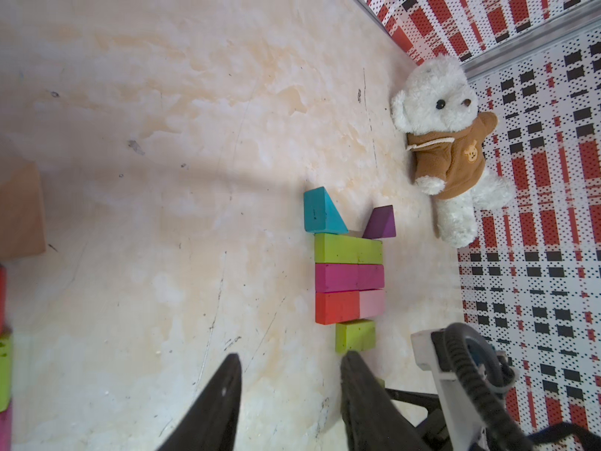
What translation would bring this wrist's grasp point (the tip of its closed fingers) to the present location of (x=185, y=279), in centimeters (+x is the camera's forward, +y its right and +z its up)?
(8.5, -8.0, 1.3)

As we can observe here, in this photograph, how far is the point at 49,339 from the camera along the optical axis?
0.425 ft

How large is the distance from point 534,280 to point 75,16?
0.788 m

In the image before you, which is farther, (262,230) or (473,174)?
(473,174)

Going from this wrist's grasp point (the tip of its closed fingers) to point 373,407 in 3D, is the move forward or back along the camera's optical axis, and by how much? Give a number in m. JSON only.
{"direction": "back", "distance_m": 0.027}

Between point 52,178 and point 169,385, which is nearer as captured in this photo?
point 52,178

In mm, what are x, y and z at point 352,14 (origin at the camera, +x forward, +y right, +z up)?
(386, 79, 300)

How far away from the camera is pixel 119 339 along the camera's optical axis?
150 millimetres

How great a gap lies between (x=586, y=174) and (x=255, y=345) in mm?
683

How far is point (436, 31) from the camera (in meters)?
0.538

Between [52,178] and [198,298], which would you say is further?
[198,298]

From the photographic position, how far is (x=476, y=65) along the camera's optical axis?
2.048 feet

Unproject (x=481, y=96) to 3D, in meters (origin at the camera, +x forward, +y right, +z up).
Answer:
(0.637, 0.443, 0.298)

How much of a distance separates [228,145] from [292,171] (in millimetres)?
74

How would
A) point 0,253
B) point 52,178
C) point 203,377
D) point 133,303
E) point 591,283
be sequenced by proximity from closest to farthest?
1. point 0,253
2. point 52,178
3. point 133,303
4. point 203,377
5. point 591,283

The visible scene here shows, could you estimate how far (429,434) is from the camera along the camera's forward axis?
0.230m

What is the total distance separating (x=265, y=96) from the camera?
0.817 feet

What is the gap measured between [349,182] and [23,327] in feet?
1.025

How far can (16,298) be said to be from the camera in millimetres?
122

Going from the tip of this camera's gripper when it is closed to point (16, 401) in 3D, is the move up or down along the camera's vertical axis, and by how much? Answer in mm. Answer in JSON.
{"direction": "down", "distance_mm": 32}

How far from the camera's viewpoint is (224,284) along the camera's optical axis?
0.660 ft

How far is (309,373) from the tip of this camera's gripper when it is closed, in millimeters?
184

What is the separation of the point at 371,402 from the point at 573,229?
68.4cm

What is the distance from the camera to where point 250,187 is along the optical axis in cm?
22.8

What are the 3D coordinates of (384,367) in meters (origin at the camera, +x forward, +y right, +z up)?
(0.354, 0.115, -0.182)

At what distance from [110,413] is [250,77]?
0.260 meters

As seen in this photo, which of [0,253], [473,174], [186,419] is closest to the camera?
[186,419]
